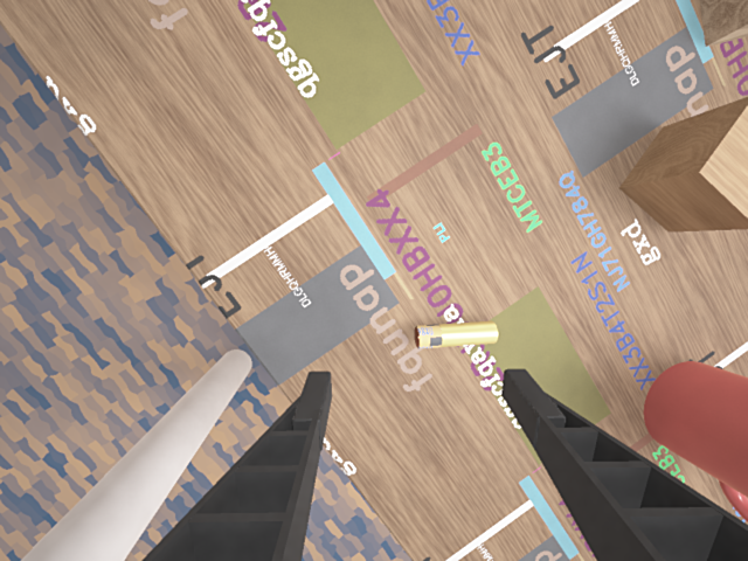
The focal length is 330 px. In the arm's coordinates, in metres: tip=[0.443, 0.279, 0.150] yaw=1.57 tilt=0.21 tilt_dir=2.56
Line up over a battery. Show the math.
Battery: pixel (455, 334)
Where the gripper would land: (389, 337)
Error right in the picture ≈ 0.039 m
Error up in the picture ≈ 0.003 m
Picture right, in the arm's axes = (cos(yaw), sin(yaw)) = (cos(1.57), sin(1.57)) = (0.001, 1.000)
Picture up, in the arm's axes = (-sin(yaw), cos(yaw)) = (-1.000, 0.001)
Move = error right * picture right + error up * picture up = 0.039 * (0.001, 1.000) + 0.003 * (-1.000, 0.001) = (-0.003, 0.039) m
Target = tip + move = (0.443, 0.279) + (-0.003, 0.039) = (0.440, 0.318) m
Distance to move = sqrt((-0.003)^2 + 0.039^2) = 0.039 m
Already lined up (within 0.02 m)? 0.039 >= 0.02, so no
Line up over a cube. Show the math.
Cube: pixel (695, 172)
Where the gripper would land: (389, 337)
Error right in the picture ≈ 0.156 m
Error up in the picture ≈ 0.093 m
Picture right, in the arm's axes = (cos(yaw), sin(yaw)) = (cos(1.57), sin(1.57)) = (0.001, 1.000)
Picture up, in the arm's axes = (-sin(yaw), cos(yaw)) = (-1.000, 0.001)
Move = error right * picture right + error up * picture up = 0.156 * (0.001, 1.000) + 0.093 * (-1.000, 0.001) = (-0.093, 0.156) m
Target = tip + move = (0.443, 0.279) + (-0.093, 0.156) = (0.350, 0.435) m
Distance to move = sqrt((-0.093)^2 + 0.156^2) = 0.182 m
Already lined up (within 0.02 m)? 0.182 >= 0.02, so no
